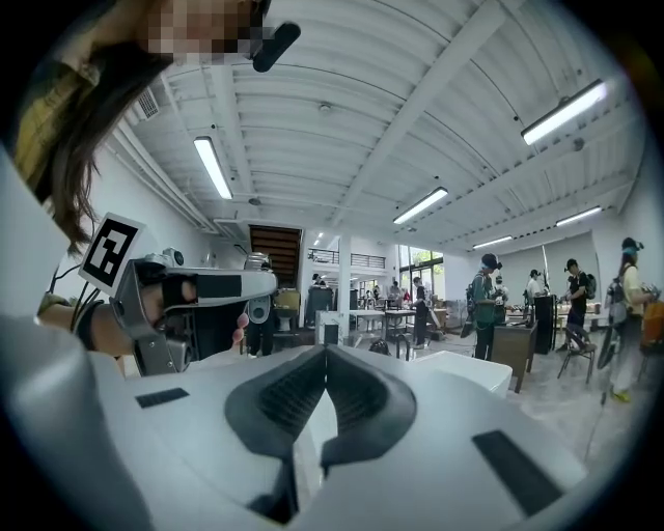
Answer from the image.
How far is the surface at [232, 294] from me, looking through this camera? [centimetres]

Roughly 12.7 centimetres.

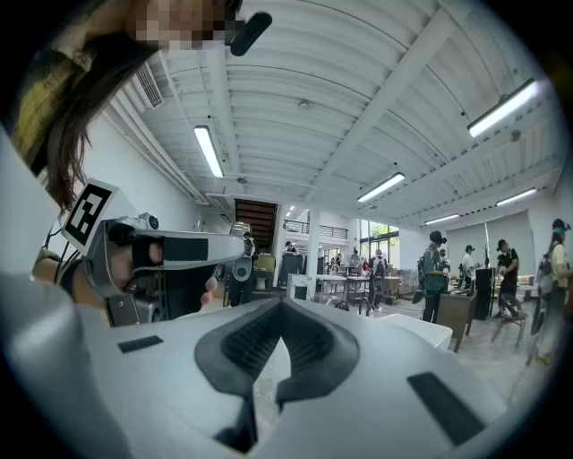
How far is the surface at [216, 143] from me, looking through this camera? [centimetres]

Roughly 186.1 centimetres.

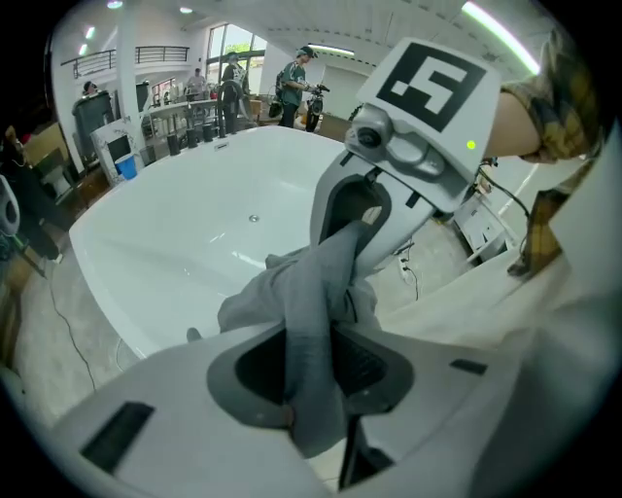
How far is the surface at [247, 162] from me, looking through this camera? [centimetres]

Roughly 84.0 centimetres.

